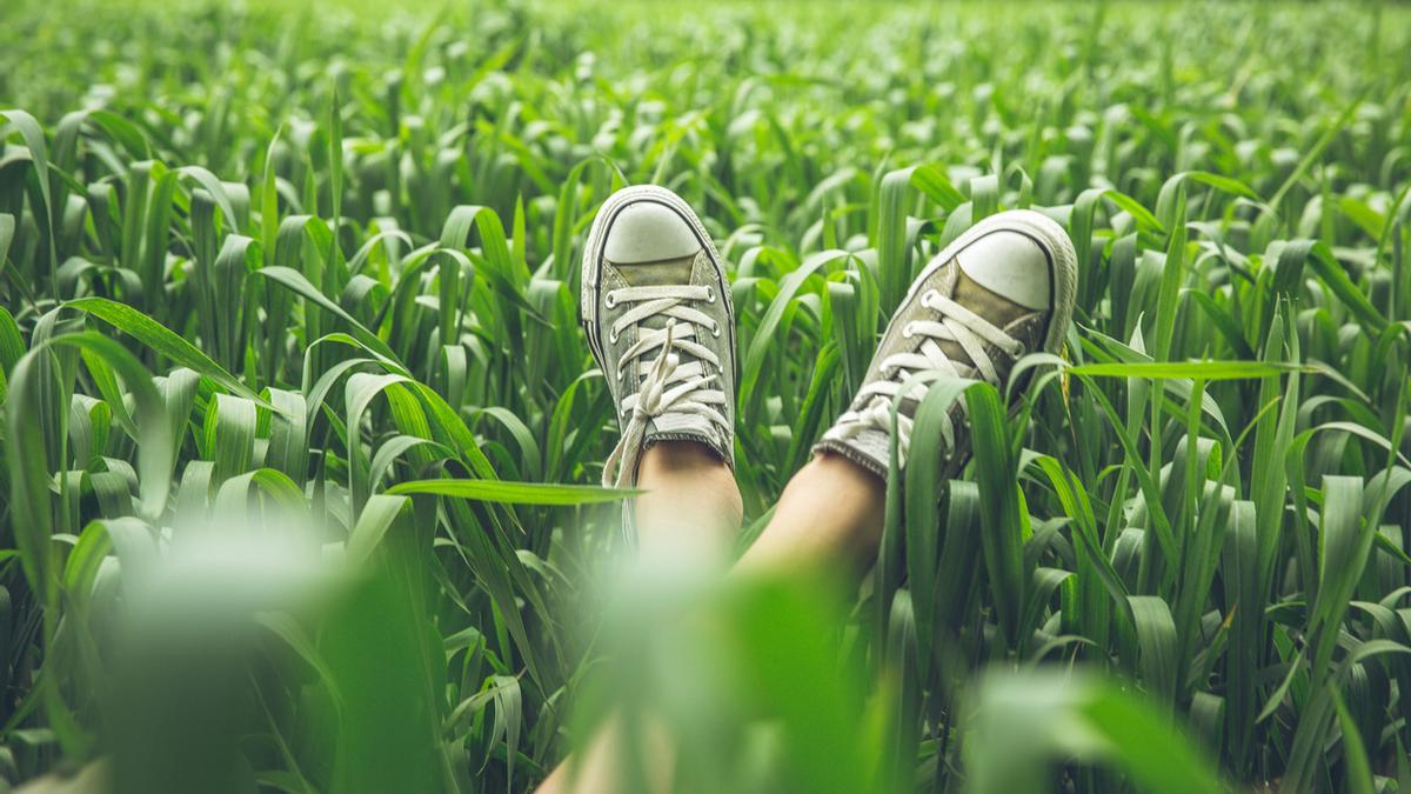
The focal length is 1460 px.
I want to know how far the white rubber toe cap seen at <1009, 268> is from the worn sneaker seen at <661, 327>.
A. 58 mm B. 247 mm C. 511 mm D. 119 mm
B
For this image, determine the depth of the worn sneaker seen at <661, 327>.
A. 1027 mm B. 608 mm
A
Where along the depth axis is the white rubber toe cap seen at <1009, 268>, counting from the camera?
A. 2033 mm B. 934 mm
B
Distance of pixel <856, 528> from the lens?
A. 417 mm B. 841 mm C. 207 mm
B
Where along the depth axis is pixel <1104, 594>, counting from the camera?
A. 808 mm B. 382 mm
A
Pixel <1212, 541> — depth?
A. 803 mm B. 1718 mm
A
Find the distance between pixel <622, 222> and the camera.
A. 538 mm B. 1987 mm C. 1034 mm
C
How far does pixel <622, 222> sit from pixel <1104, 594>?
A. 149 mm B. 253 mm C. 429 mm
C
